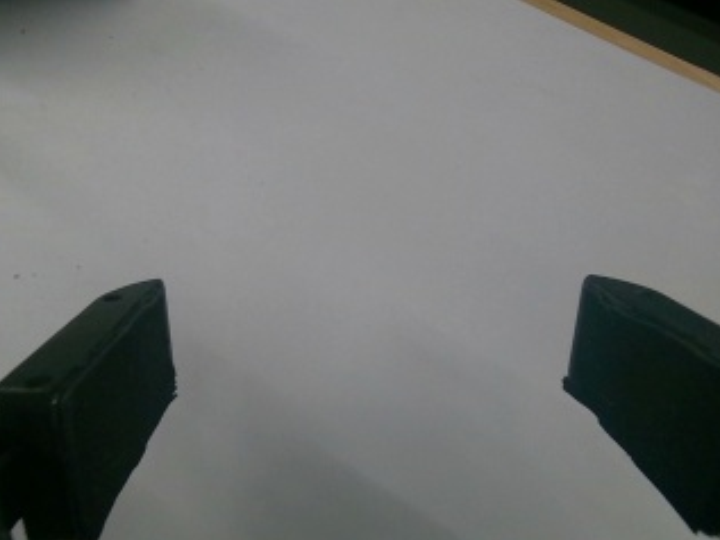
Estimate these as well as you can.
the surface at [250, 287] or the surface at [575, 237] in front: surface at [250, 287]
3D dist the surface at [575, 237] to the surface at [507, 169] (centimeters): 4
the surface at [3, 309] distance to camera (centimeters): 13
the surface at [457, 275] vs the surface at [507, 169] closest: surface at [457, 275]
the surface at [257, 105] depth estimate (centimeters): 21
